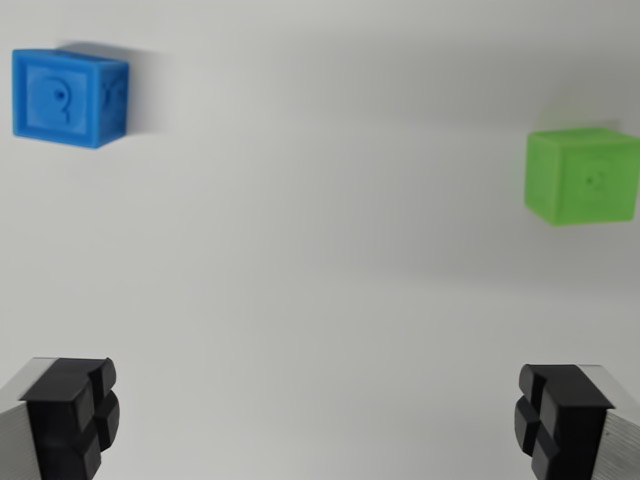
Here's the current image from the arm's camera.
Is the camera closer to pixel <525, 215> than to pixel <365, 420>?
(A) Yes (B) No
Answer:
(A)
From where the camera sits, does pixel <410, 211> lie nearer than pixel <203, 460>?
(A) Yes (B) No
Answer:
(A)
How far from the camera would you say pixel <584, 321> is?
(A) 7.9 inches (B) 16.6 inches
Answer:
(B)
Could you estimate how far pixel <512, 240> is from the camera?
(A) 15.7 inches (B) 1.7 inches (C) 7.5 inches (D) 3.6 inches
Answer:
(A)
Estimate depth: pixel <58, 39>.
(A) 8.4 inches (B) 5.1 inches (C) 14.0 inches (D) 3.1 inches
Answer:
(C)
